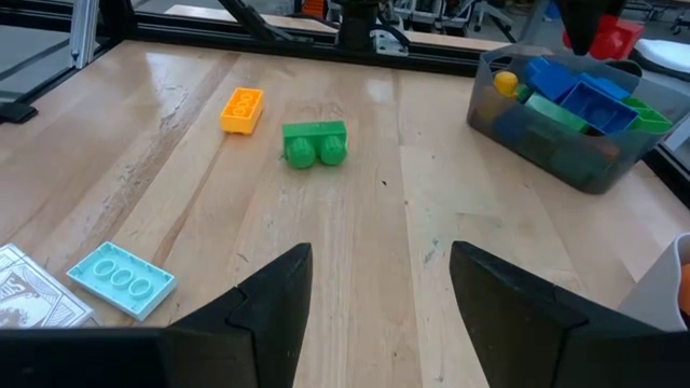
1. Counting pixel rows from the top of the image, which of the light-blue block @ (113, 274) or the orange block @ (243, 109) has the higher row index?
the light-blue block
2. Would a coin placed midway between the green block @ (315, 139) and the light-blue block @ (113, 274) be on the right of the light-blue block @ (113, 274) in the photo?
yes
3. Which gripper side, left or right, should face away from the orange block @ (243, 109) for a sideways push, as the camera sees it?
right
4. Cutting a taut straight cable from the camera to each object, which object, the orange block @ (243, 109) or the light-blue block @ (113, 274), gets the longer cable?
the orange block
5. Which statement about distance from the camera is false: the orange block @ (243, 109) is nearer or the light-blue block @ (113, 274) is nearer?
the orange block is nearer
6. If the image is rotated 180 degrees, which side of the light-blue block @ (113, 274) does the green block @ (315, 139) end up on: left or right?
left
